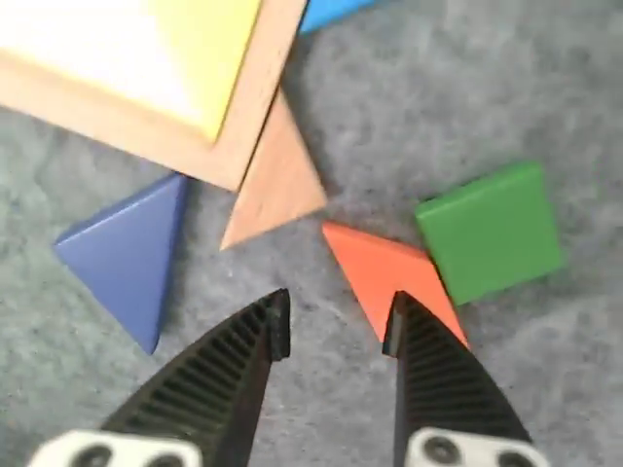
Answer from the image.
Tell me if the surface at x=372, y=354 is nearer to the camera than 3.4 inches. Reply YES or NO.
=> NO
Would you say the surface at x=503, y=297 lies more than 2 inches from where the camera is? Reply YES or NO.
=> YES
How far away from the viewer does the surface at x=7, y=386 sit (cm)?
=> approximately 16.4 centimetres
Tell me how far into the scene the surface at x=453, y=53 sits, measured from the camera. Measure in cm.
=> approximately 11.2 centimetres
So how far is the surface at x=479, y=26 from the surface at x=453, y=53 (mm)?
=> approximately 8 millimetres
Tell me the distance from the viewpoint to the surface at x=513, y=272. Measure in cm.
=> approximately 13.1 centimetres
